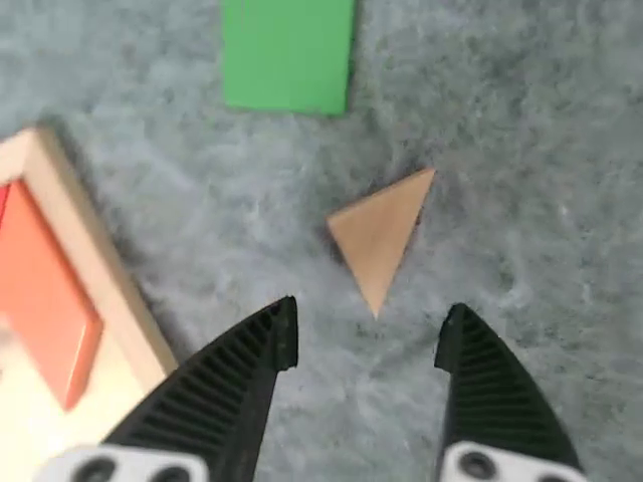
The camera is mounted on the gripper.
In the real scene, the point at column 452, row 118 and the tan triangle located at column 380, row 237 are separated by 0.041 m, point to point.
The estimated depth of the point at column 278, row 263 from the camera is 0.149 m.
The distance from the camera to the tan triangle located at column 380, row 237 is 0.139 m.
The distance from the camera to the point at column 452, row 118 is 0.137 m.
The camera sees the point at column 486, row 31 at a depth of 0.131 m.
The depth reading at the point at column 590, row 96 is 0.134 m.
